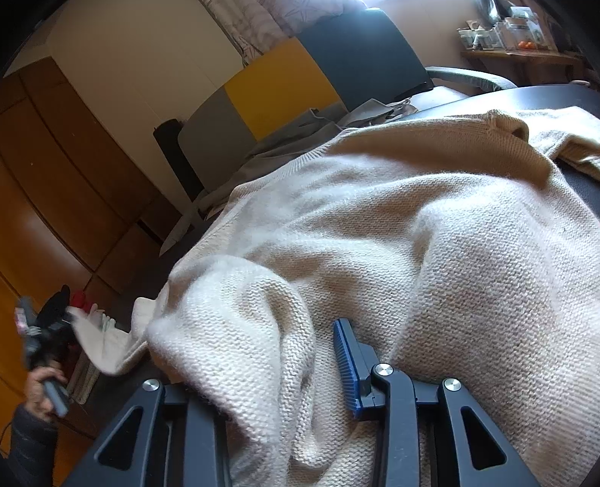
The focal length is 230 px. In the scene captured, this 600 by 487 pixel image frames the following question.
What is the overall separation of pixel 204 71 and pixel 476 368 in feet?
4.525

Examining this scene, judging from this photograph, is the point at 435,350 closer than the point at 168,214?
Yes

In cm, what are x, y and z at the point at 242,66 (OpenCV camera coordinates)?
(-27.9, -88.7, 89.0)

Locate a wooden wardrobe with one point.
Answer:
[53,187]

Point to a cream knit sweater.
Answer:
(433,244)

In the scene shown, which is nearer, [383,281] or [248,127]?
[383,281]

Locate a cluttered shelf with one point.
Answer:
(520, 40)

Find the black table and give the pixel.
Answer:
[573,93]

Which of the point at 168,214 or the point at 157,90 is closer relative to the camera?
the point at 157,90

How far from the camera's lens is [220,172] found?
0.986 m

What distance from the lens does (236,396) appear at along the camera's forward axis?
0.192 ft

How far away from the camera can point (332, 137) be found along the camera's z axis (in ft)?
2.207

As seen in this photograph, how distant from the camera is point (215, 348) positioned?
0.240ft

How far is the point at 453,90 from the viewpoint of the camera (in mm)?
489

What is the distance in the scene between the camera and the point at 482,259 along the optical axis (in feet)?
0.234

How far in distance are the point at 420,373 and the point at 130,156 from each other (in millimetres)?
1750

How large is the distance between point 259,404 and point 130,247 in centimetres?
135.8

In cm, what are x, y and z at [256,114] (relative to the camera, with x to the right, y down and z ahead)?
(-17.1, -51.8, 82.3)

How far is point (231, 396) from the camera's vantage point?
0.190 ft

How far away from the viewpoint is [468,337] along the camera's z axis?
0.209 feet
